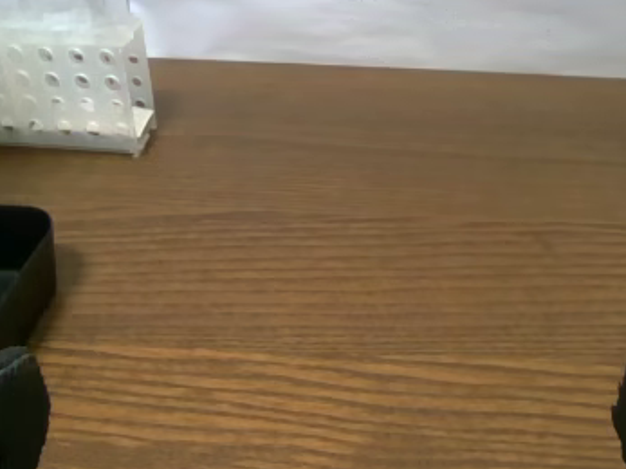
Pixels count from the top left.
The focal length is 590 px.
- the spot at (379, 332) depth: 12.5 inches.
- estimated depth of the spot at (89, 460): 10.1 inches.
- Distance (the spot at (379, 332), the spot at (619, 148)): 12.0 inches.
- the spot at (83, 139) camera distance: 17.8 inches.
